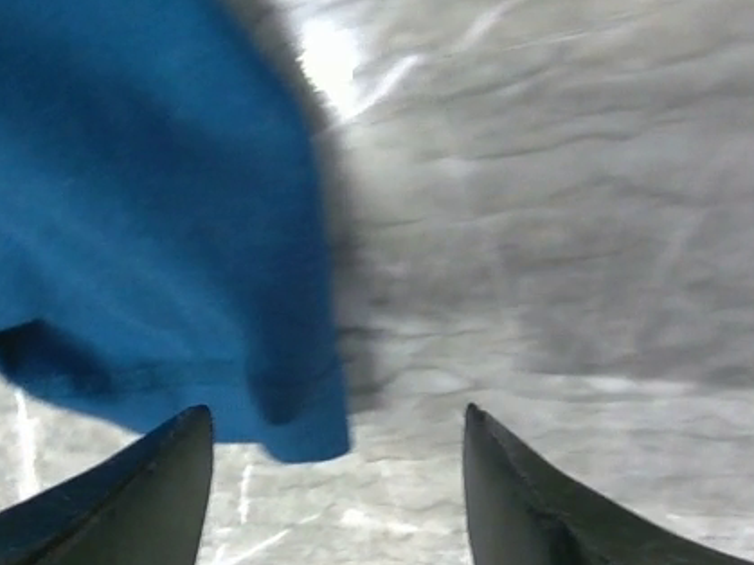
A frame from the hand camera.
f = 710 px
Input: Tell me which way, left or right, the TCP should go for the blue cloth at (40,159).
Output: left
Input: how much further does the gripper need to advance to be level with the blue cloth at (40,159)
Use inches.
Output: 1.5 inches
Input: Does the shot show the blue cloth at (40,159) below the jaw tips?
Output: no
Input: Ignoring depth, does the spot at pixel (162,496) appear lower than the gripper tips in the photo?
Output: yes
